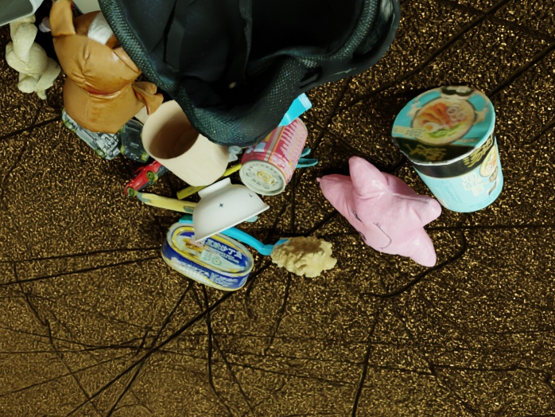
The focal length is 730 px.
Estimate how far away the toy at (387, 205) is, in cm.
95.0
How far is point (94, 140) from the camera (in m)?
1.039
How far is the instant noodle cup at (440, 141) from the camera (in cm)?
82.1
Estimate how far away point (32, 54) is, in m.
0.922
